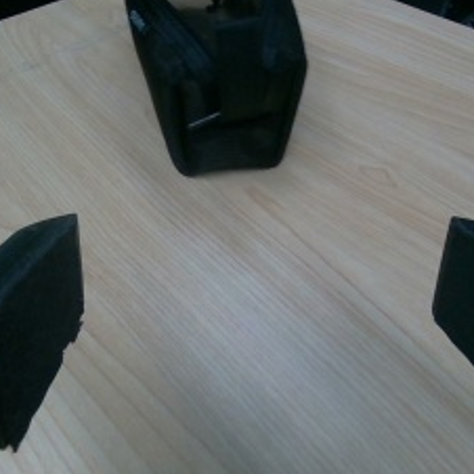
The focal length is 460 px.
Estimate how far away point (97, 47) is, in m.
0.331
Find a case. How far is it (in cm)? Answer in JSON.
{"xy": [221, 70], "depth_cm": 18.9}
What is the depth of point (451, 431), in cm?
15.5
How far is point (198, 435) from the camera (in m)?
0.155
